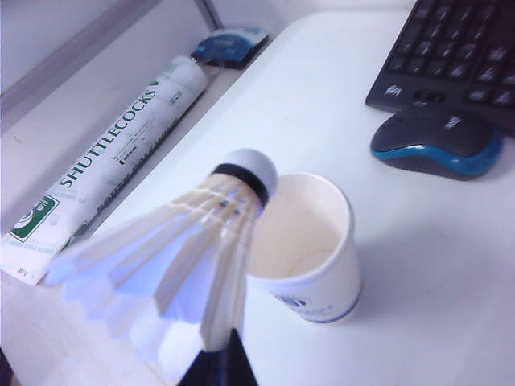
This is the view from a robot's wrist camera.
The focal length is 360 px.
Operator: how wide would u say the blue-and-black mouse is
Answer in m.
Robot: Roughly 0.052 m.
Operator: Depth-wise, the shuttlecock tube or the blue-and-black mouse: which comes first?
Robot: Closer: the blue-and-black mouse
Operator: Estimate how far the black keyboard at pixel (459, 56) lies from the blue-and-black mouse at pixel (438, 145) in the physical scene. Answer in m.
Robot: I'd say 0.103 m.
